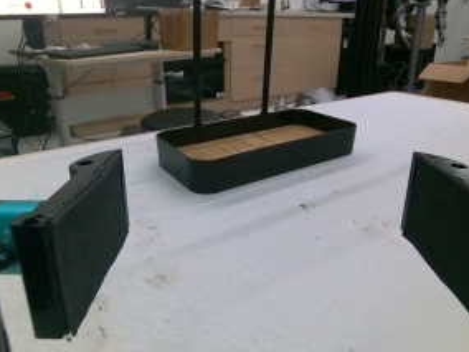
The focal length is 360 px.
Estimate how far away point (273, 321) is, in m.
0.174
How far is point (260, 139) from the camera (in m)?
0.404
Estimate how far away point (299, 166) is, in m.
0.347
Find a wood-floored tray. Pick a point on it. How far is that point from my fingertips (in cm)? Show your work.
Where the fingertips would meet: at (260, 177), depth ≈ 11.4 cm
Wood-floored tray: at (230, 159), depth ≈ 29.8 cm
Forward = object depth − fingertip depth = 29.8 − 11.4 = 18.4 cm
Right of the fingertips ≈ -0.9 cm
Down from the fingertips ≈ -0.3 cm
Total distance = √(forward² + right² + down²) = √(18.4² + (-0.9)² + (-0.3)²) = 18.4 cm
